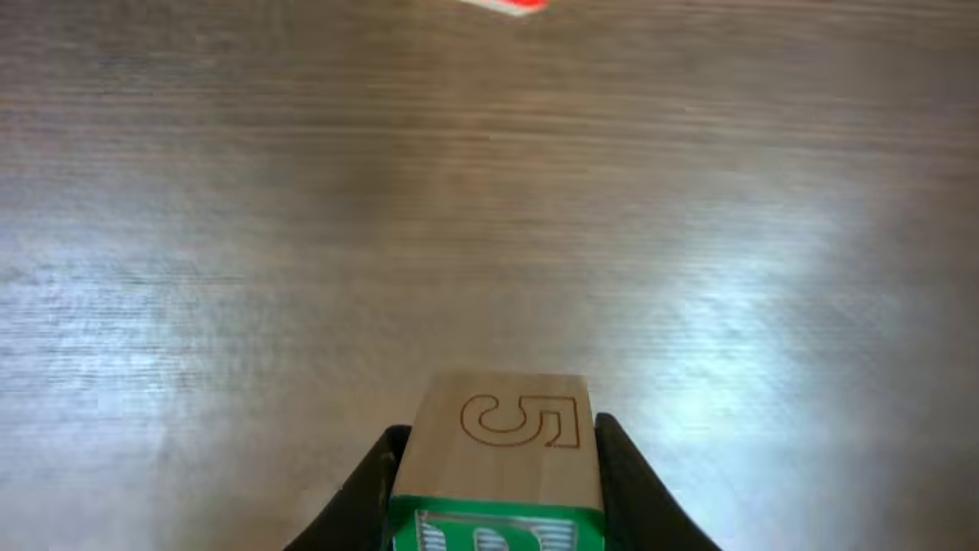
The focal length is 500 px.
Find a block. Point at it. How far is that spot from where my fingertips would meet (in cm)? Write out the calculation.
Where the fingertips would meet: pixel (485, 452), depth: about 9.5 cm
Block: pixel (497, 484), depth: about 7.1 cm
Ahead = object depth - fingertip depth = 7.1 - 9.5 = -2.4 cm
Right of the fingertips: about 0.2 cm
Down from the fingertips: about -0.4 cm
Straight-line distance = sqrt(ahead^2 + right^2 + down^2) = sqrt((-2.4)^2 + 0.2^2 + (-0.4)^2) = 2.4 cm
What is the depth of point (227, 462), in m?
0.177
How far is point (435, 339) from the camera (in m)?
0.157
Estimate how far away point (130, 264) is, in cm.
14.3
